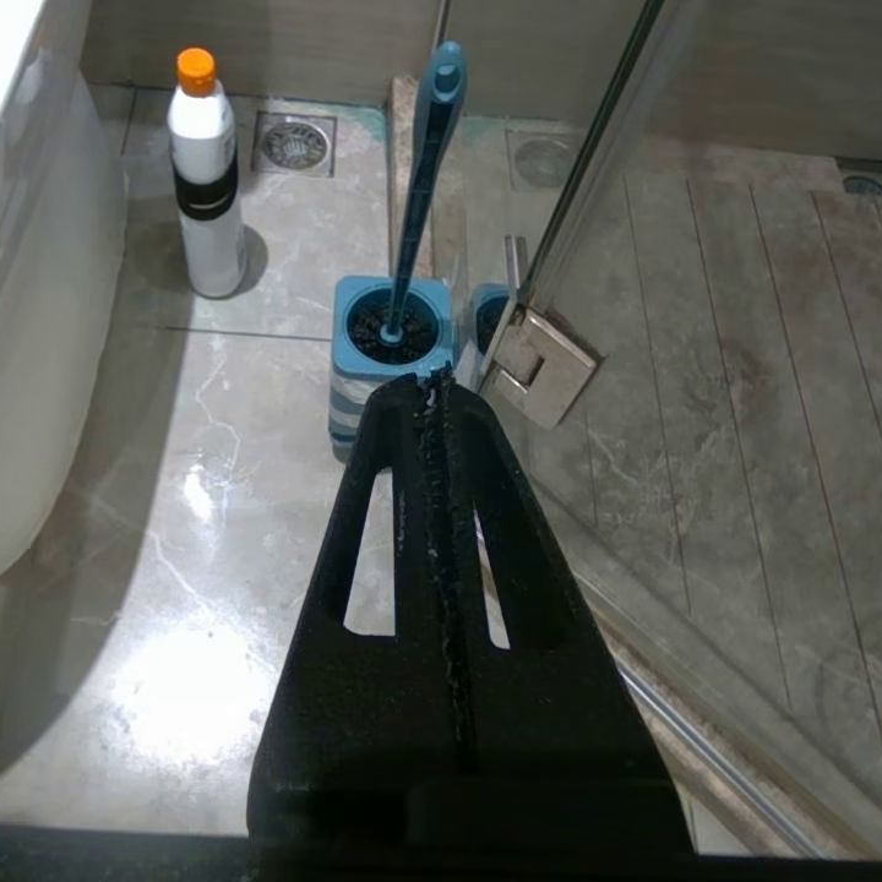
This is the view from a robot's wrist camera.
Question: Is the cleaner wider than 13 centimeters in width? Write 1 for yes and 0 for no.
Answer: 0

Question: Hey, quick question: would the square floor drain be narrow enough for the gripper if the fingers open to 20 centimeters? Write 1 for yes and 0 for no.
Answer: 1

Question: Is the square floor drain farther from the camera or closer to it than the cleaner?
Answer: farther

Question: camera fixed. does the cleaner move left or right to get centred horizontally?
Answer: right

